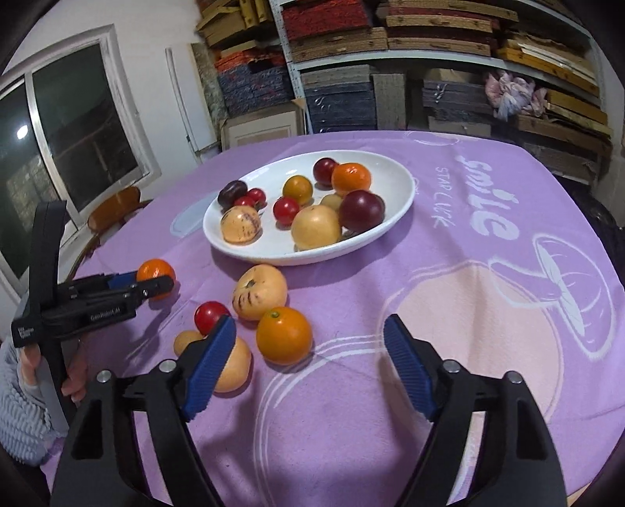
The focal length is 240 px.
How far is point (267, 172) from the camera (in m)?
0.37
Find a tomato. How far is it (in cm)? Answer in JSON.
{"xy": [209, 312], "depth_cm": 16.9}
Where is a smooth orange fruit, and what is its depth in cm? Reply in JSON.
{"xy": [350, 176], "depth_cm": 26.2}
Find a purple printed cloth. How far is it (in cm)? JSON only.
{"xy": [495, 270], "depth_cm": 16.9}
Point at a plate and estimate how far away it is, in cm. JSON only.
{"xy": [391, 180], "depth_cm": 28.1}
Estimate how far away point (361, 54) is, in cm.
87.4
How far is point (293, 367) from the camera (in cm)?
15.3
